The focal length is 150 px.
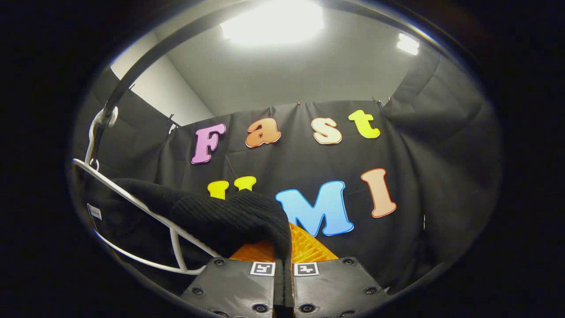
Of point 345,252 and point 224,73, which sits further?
point 224,73

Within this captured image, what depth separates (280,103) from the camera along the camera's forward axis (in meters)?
2.529

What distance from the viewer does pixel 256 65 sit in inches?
64.48

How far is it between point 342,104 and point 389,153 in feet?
1.755

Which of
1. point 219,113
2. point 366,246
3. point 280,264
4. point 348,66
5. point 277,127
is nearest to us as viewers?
point 280,264

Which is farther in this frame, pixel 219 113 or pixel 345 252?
pixel 219 113

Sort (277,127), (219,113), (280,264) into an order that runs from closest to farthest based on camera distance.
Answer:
(280,264) → (277,127) → (219,113)

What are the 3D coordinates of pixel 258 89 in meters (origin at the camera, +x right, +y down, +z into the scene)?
(-0.443, -1.441, 2.133)

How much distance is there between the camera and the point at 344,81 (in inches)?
78.69

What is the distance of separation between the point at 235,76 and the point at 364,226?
8.388 feet

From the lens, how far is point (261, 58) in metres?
1.522

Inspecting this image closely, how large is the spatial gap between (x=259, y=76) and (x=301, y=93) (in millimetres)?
848

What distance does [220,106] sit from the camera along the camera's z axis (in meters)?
2.401

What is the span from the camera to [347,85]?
6.786ft

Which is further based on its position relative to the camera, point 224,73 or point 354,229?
point 224,73

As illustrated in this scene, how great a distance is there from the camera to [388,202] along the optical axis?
541 millimetres

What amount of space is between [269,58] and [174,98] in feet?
5.280

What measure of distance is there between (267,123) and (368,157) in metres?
0.668

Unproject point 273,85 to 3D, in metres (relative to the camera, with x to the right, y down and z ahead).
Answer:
(-0.179, -1.490, 2.098)

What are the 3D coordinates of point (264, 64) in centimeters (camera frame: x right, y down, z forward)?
(-29.4, -168.9, 165.4)

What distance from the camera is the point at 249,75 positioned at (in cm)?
181.2

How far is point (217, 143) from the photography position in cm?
84.9

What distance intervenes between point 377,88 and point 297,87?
5.448ft
